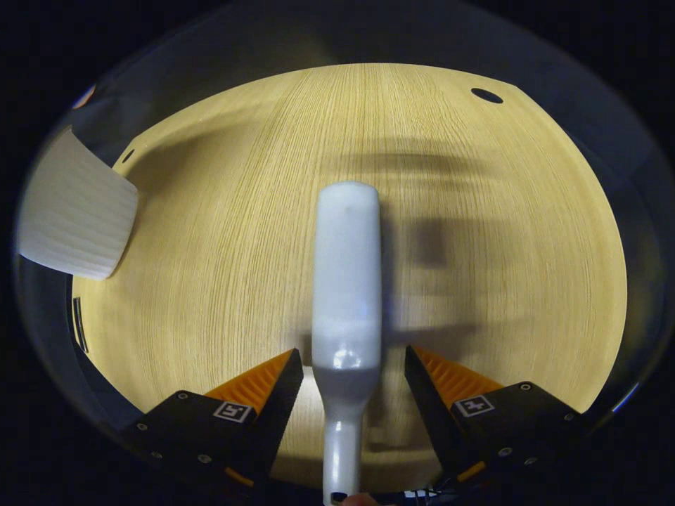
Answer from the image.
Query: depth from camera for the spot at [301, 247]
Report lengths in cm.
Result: Roughly 14.6 centimetres from the viewpoint.
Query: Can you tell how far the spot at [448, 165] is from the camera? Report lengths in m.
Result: Roughly 0.150 metres from the viewpoint.
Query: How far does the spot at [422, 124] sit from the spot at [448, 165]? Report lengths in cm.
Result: roughly 6.0 centimetres
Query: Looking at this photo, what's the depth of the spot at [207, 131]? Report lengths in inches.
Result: 8.4 inches from the camera.
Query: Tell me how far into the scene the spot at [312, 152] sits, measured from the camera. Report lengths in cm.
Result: I'd estimate 16.9 centimetres.
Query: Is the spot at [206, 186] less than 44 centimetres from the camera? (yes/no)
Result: Yes.
